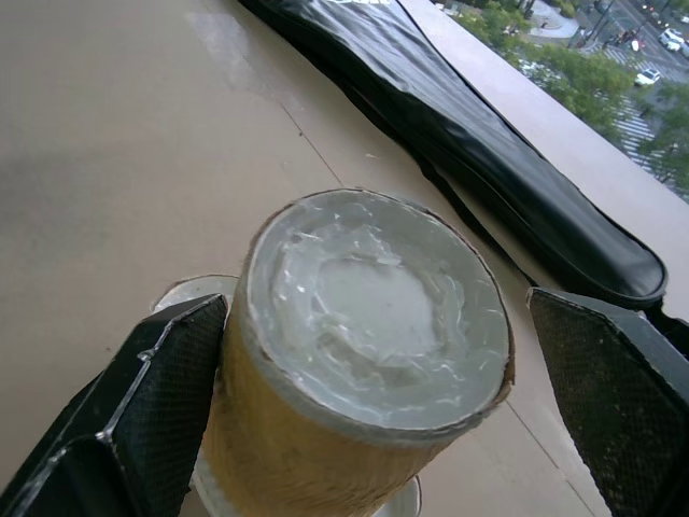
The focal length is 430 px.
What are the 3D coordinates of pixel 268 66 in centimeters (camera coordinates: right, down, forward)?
(-7.2, -19.5, 42.5)

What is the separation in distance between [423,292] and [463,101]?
398 millimetres

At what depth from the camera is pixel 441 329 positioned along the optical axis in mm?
85

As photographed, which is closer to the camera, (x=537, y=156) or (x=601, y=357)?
(x=601, y=357)

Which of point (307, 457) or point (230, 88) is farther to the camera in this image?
point (230, 88)

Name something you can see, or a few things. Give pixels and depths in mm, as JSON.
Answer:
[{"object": "top cup", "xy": [366, 354], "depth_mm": 77}]

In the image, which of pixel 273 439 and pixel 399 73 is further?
pixel 399 73

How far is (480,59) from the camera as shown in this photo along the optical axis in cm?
57.6

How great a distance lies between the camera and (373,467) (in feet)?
0.251

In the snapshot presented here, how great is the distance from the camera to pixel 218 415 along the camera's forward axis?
92mm

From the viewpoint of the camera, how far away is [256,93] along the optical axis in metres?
0.390

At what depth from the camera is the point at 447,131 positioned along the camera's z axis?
0.364 m

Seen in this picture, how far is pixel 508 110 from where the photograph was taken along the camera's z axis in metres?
0.496

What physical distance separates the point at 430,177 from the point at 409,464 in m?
0.329

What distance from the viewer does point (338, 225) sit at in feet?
0.308

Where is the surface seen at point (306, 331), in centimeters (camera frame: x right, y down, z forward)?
(-0.6, 1.3, 7.7)

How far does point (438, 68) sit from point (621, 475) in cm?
49.5

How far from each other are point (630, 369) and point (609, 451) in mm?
17
